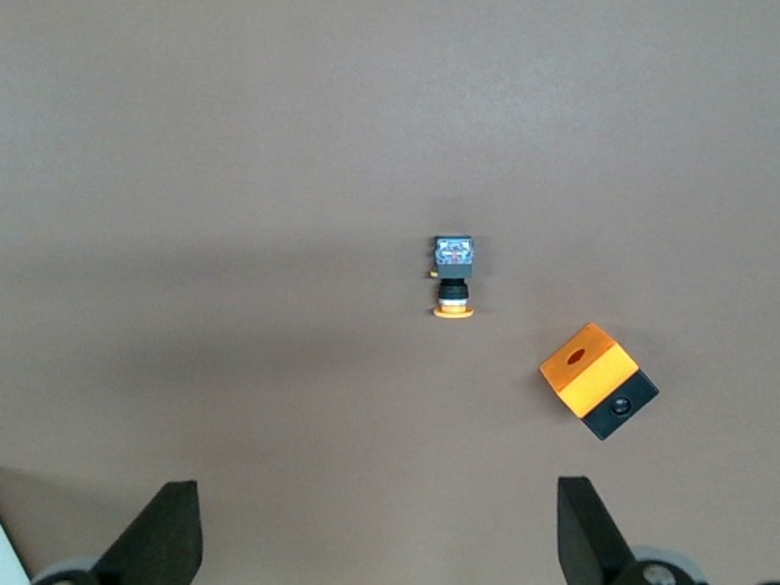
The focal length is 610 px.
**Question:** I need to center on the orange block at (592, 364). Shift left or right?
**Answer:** right

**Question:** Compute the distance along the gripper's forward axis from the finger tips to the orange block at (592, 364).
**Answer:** 37.7 centimeters from the fingertips.

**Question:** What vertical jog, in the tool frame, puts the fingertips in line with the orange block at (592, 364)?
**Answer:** It's 7.1 centimeters down.

